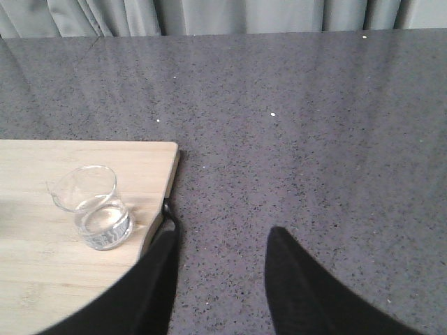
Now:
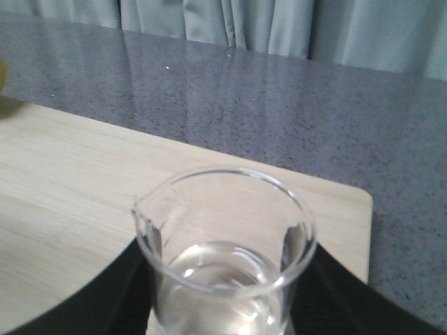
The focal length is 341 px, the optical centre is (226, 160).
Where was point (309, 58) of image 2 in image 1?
[162, 34]
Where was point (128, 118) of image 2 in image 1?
[30, 128]
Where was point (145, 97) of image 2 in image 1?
[39, 106]
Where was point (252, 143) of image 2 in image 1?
[119, 124]
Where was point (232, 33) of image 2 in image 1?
[96, 25]
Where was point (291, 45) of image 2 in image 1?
[145, 27]
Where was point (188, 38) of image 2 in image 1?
[62, 35]
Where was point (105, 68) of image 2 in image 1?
[0, 87]
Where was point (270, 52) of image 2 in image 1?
[132, 35]
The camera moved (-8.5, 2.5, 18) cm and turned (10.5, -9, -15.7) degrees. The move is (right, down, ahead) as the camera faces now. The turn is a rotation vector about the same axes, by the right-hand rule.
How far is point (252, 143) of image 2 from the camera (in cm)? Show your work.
Same point in image 1: (119, 124)
Lens distortion: small
Corrected for the turn = (119, 124) rotated by (-10.5, 9, 15.7) degrees = (180, 167)
Disparity in x = 180 - 252 = -72 px
Pixels from centre = 180 - 226 = -46 px
Depth = (focal length × move right - pixels from centre × move ahead) / disparity = (341 × (-8.5) - (-46) × 18) / (-72) = (-2898.5 - (-828)) / (-72) = -2070.5 / (-72) = 28.8 cm
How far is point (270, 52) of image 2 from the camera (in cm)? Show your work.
Same point in image 1: (132, 35)
Lens distortion: small
Corrected for the turn = (132, 35) rotated by (-10.5, 9, 15.7) degrees = (217, 92)
Disparity in x = 217 - 270 = -53 px
Pixels from centre = 217 - 226 = -9 px
Depth = (focal length × move right - pixels from centre × move ahead) / disparity = (341 × (-8.5) - (-9) × 18) / (-53) = (-2898.5 - (-162)) / (-53) = -2736.5 / (-53) = 51.6 cm
